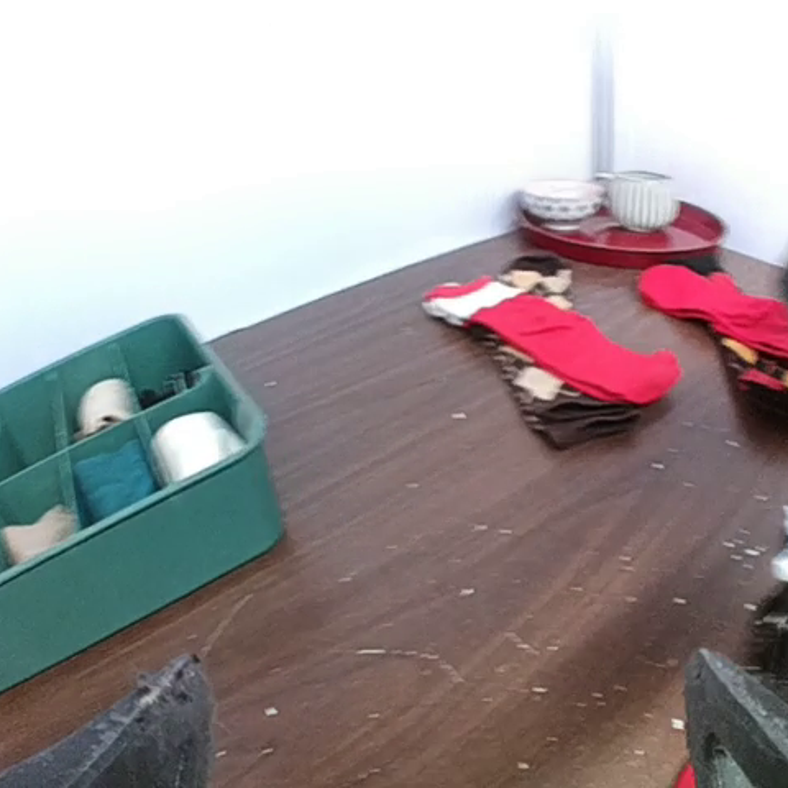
Is the red sock located at (x=557, y=337) neither right of the centre nor in the exact middle of the photo?
No
Which way should the gripper drift, right or left, to bump into the red sock located at (x=557, y=337)?
Right
